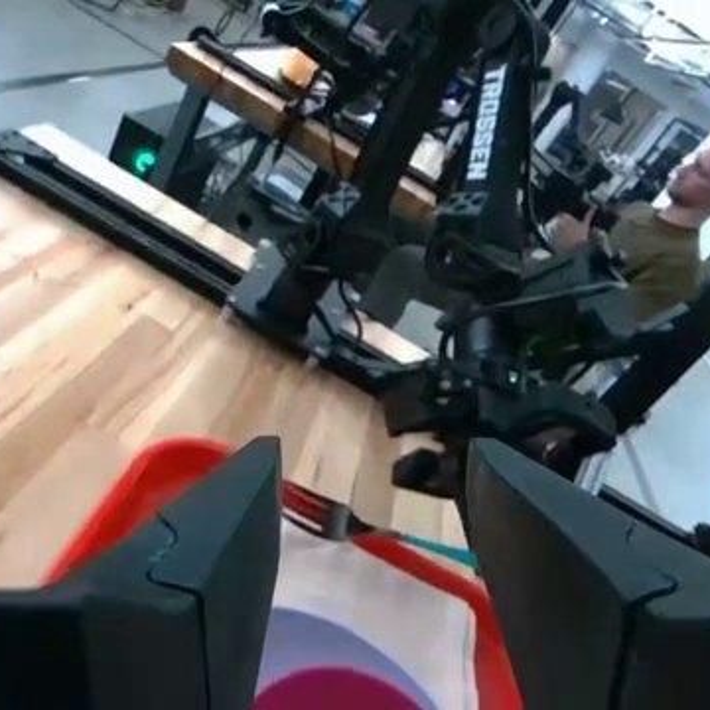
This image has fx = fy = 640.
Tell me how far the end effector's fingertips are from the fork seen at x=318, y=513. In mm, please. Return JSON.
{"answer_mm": 415}

